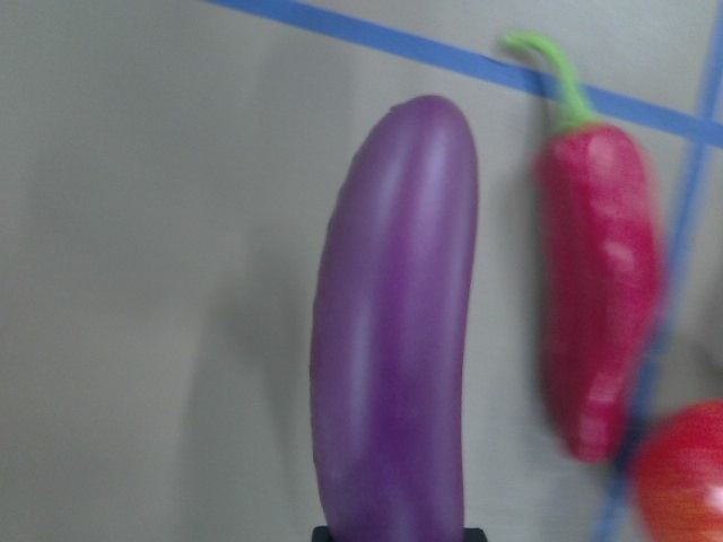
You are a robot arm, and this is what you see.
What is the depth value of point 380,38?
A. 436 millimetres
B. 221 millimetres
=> B
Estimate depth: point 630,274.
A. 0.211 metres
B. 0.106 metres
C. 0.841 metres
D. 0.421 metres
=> A
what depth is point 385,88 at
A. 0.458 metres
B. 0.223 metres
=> B
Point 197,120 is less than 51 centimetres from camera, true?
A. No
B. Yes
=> B
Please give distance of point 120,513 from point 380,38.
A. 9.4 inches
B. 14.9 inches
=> A
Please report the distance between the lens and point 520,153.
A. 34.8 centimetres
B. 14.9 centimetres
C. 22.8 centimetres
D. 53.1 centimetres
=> C
